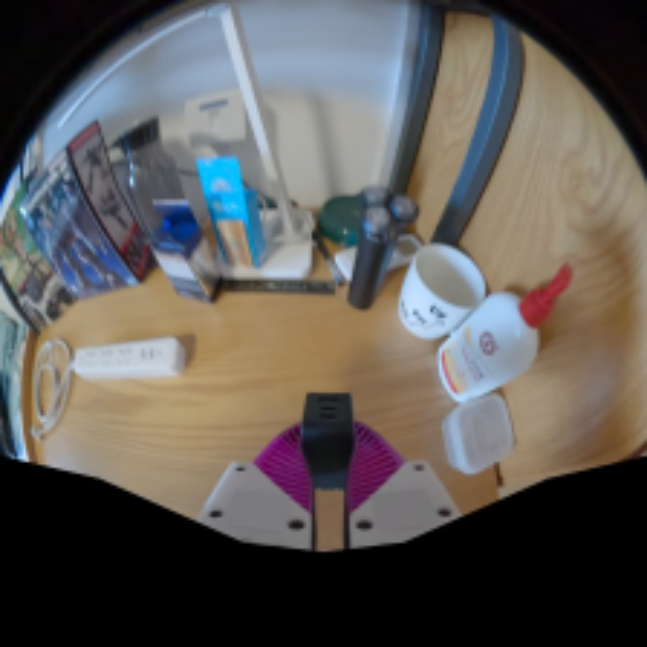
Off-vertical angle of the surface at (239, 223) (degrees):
1°
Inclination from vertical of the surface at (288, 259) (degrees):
84°
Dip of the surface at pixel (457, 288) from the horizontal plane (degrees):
18°
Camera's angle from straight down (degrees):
30°
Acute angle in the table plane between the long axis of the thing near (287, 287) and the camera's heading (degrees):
85°
